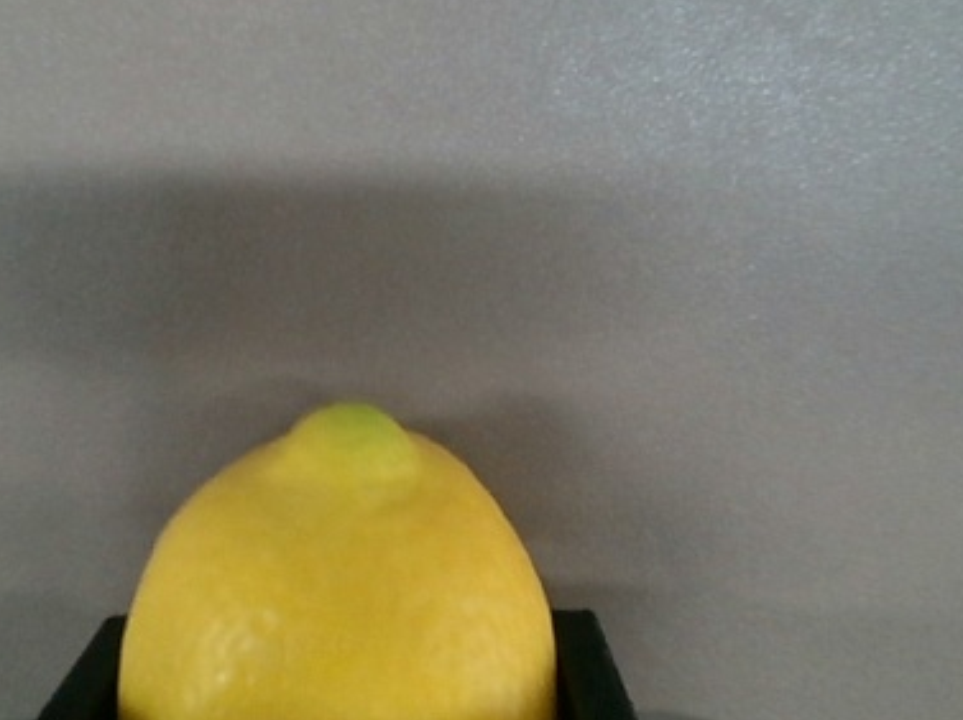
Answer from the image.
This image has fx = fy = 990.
my fingertips and the lemon seen at (x=338, y=662), less than 0.1 metres apart?
Yes.
